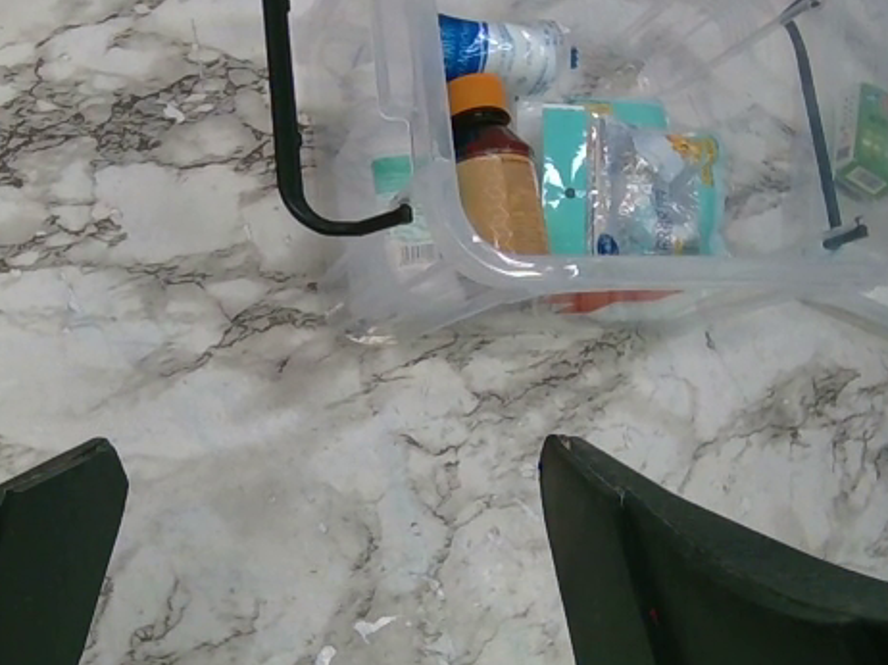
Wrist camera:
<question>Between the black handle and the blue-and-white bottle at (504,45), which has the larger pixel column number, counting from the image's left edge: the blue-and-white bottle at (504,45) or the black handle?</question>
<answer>The blue-and-white bottle.</answer>
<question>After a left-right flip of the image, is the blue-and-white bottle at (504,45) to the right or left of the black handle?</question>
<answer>Left.</answer>
